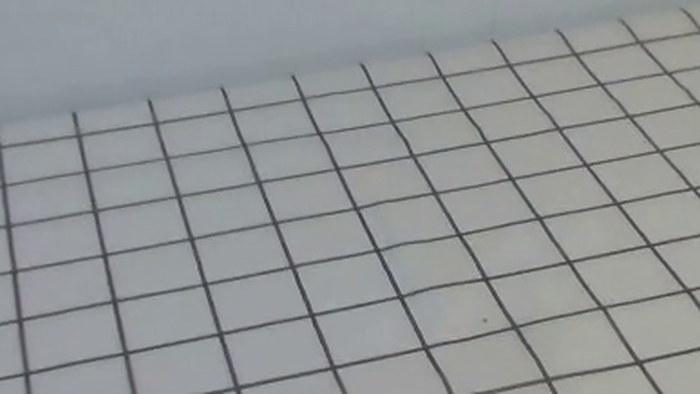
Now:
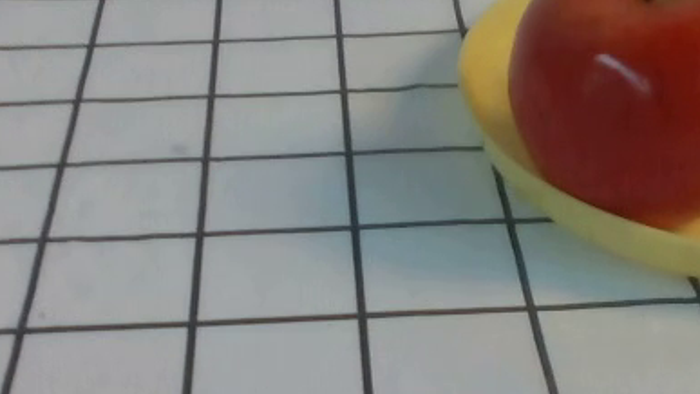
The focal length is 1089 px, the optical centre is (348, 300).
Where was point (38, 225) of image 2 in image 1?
out of view
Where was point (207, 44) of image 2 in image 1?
out of view
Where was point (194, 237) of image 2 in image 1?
out of view
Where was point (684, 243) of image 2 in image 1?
out of view
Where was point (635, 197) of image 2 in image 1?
out of view
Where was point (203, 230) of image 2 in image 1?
out of view
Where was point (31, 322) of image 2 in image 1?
out of view
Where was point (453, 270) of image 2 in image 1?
out of view
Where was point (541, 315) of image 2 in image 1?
out of view
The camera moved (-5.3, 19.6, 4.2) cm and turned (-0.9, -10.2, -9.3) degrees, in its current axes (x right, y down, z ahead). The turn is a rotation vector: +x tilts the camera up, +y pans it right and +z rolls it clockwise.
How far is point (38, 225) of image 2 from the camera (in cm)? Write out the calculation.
In image 1: out of view, so can't triangulate
Depth ≈ 34.9 cm
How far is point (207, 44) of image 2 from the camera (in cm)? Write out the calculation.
In image 1: out of view, so can't triangulate
Depth ≈ 42.9 cm
